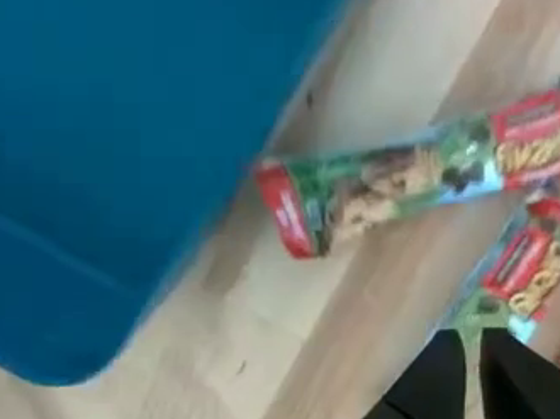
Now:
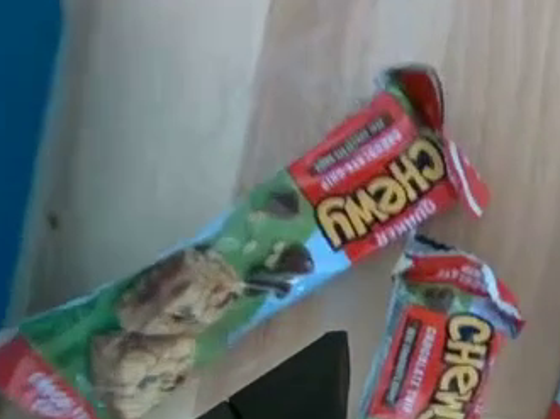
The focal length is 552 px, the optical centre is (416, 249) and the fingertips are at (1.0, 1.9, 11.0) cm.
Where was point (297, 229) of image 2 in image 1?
[483, 154]
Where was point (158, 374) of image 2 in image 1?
[365, 217]
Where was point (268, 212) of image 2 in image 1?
[472, 137]
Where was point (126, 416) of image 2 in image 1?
[334, 237]
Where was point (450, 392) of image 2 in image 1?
[537, 285]
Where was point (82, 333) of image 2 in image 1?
[332, 176]
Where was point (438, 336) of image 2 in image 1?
[540, 249]
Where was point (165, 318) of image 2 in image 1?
[388, 182]
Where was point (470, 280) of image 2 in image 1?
out of view
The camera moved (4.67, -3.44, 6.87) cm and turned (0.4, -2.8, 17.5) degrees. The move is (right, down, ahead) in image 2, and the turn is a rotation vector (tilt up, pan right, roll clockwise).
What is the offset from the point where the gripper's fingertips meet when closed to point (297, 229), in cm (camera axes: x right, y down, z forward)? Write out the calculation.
Same point in image 1: (483, 154)
Lens distortion: small
Without the rotation = (483, 154) rotated by (-0.4, 2.8, -17.5) degrees = (479, 137)
Parallax in x = 479 - 297 = 182 px
Pixels from centre = 479 - 416 = 63 px
Depth = (focal length * move right - pixels from centre * move ahead) / parallax = (552 * 4.67 - 63 * 6.87) / 182 = (2577.84 - 432.81) / 182 = 2145.03 / 182 = 11.8 cm
Right of the camera = (x - centre x) * depth / focal length = (297 - 416) * 11.8 / 552 = -2.5 cm
Down from the camera = (y - centre y) * depth / focal length = (229 - 249) * 11.8 / 552 = -0.4 cm
From the fingertips = (right, down, depth) - fingertips = (-2.5, -0.4, 11.8) - (1.0, 1.9, 11.0) = (-3.5, -2.3, 0.8) cm
Is that point where the fingertips would close? no
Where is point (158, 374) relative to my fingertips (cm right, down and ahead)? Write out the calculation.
Same point in image 1: (365, 217)
Lens distortion: small
Without the rotation = (365, 217) rotated by (-0.4, 2.8, -17.5) degrees = (385, 234)
Parallax in x = 385 - 158 = 227 px
Pixels from centre = 385 - 416 = -31 px
Depth = (focal length * move right - pixels from centre * move ahead) / parallax = (552 * 4.67 - (-31) * 6.87) / 227 = (2577.84 - (-212.97)) / 227 = 2790.81 / 227 = 12.3 cm
Right of the camera = (x - centre x) * depth / focal length = (158 - 416) * 12.3 / 552 = -5.7 cm
Down from the camera = (y - centre y) * depth / focal length = (374 - 249) * 12.3 / 552 = 2.8 cm
From the fingertips = (right, down, depth) - fingertips = (-5.7, 2.8, 12.3) - (1.0, 1.9, 11.0) = (-6.7, 0.9, 1.3) cm
Is that point where the fingertips would close? no
